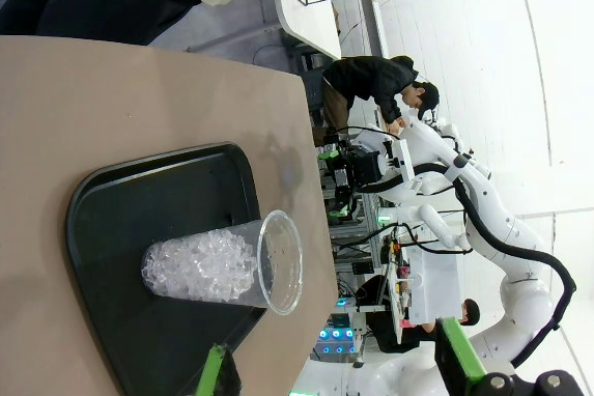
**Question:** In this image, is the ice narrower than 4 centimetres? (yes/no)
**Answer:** No.

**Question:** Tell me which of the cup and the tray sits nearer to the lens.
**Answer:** cup

